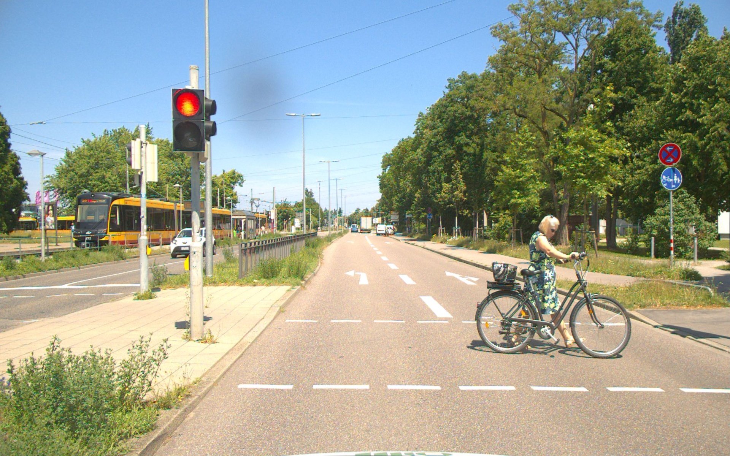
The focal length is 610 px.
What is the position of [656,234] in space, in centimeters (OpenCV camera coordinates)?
(1262, 43, 2712)

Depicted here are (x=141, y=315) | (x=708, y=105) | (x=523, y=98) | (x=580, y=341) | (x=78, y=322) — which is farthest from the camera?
(x=523, y=98)

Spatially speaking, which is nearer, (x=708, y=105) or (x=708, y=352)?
(x=708, y=352)

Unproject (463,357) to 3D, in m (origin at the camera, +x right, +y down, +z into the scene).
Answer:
(1.08, 1.48, 7.18)

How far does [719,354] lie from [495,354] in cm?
280

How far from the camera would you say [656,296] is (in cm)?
1152

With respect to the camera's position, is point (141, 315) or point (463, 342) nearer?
point (463, 342)

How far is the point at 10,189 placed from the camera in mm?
65729

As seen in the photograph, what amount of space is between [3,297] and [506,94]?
1102 inches

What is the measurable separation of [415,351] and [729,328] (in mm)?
5045

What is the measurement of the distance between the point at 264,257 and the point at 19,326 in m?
10.2

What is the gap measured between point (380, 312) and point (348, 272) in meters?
9.40

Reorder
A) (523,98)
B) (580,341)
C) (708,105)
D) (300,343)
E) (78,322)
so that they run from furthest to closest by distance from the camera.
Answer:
(523,98)
(708,105)
(78,322)
(300,343)
(580,341)

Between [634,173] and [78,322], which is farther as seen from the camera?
[634,173]

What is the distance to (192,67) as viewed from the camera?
7755mm

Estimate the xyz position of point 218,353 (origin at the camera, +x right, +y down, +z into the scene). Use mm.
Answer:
(-1764, 1419, 7079)

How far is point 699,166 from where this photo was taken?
2740 cm

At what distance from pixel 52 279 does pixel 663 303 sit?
18098 millimetres

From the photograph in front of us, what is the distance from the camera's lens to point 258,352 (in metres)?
7.22

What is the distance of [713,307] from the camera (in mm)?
10837

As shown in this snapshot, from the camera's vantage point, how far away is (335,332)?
28.6 ft

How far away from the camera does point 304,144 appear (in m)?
41.9

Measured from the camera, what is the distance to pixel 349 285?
15823 mm
